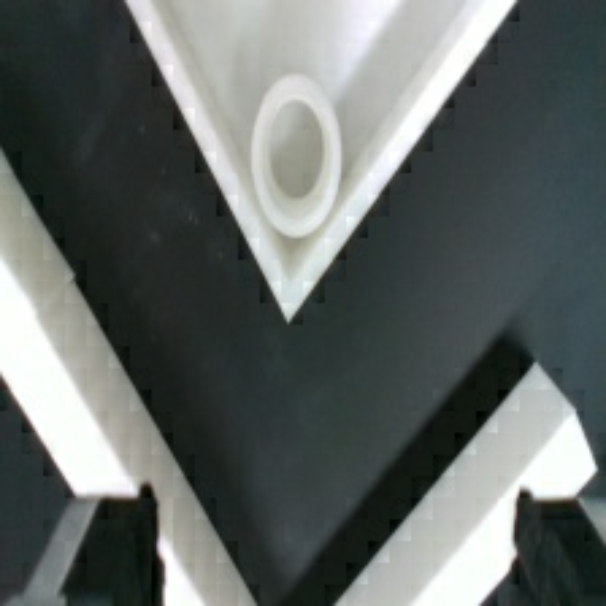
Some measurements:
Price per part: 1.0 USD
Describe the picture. A white ring sits inside the corner of a white, V-shaped walled piece above a dark surface, with thick white bars below and dark gripper fingers at the bottom corners.
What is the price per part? The price per part is 1.0 USD.
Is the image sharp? No, it looks soft and low-resolution, with blocky compression marks along the edges.
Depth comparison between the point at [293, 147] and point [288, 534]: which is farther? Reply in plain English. I think point [288, 534].
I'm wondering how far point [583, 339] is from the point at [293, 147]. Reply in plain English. About 143 mm.
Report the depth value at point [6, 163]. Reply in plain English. 174 mm, roughly.
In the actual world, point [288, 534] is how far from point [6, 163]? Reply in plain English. Looks like 152 mm.
